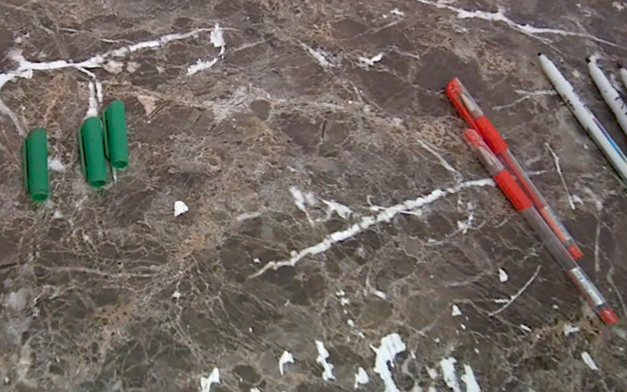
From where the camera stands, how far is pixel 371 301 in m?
0.37

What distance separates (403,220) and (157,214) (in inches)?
6.93

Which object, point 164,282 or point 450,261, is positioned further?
point 450,261

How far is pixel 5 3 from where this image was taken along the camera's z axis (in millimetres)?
323

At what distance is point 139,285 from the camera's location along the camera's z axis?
0.30 meters

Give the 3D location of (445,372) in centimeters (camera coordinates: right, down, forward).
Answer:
(7.1, 9.8, 37.7)

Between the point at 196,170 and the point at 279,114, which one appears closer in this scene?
the point at 196,170

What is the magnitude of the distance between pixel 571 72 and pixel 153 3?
1.298ft

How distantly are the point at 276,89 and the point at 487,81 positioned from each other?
20.6cm

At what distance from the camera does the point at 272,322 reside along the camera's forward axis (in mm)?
331

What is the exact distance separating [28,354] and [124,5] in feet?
0.80

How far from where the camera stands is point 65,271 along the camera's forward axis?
0.28m

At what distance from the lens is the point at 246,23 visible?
42.4 cm

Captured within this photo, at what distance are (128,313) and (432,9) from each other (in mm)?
392

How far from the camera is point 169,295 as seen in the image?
0.30 meters

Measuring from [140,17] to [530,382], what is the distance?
34.1 centimetres

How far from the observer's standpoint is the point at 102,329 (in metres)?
0.28

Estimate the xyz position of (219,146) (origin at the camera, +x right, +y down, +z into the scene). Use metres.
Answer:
(-0.064, -0.031, 0.363)

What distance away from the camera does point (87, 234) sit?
0.29 m

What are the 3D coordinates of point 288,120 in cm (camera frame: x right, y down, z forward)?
(-2.1, -5.2, 40.3)

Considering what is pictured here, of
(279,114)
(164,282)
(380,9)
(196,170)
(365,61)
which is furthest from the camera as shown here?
(380,9)

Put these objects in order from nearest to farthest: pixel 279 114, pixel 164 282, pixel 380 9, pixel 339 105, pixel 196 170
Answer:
pixel 164 282
pixel 196 170
pixel 279 114
pixel 339 105
pixel 380 9

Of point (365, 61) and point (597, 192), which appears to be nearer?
point (365, 61)
